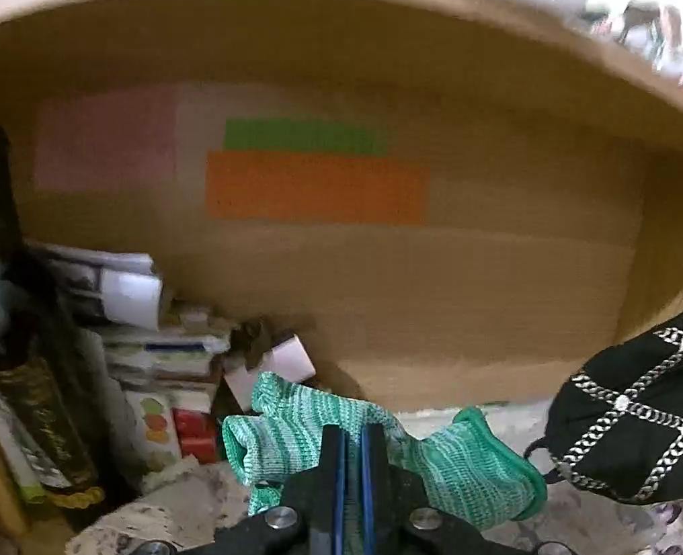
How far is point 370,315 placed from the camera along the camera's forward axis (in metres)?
0.419

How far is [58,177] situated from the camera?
0.316 meters

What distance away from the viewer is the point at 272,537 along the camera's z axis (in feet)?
0.219

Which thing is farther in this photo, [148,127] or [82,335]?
[148,127]

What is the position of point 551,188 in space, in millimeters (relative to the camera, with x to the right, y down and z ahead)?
(231, -106, 412)

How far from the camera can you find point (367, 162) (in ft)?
1.226

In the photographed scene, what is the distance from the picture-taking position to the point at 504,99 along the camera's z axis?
0.318 m

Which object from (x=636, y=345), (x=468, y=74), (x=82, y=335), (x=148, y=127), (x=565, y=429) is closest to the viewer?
(x=636, y=345)

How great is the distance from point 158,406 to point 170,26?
0.251 m

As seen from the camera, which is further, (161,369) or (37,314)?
(161,369)

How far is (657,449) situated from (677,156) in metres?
0.413

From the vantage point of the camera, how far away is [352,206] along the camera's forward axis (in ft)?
1.258

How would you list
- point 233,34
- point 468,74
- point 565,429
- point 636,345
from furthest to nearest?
point 468,74
point 233,34
point 565,429
point 636,345

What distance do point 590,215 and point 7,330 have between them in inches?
21.93

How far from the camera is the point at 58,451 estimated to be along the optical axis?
0.191 m

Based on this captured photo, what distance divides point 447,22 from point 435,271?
0.934ft

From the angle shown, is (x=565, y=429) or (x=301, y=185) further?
(x=301, y=185)

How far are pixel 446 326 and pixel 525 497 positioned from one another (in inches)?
12.42

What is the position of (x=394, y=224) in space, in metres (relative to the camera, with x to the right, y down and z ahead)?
(0.050, -0.051, 0.395)

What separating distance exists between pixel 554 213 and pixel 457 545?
1.441 feet

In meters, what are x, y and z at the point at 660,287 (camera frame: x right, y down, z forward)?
(0.403, -0.002, 0.411)

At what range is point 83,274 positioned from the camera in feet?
0.753

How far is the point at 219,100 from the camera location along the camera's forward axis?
0.332 metres
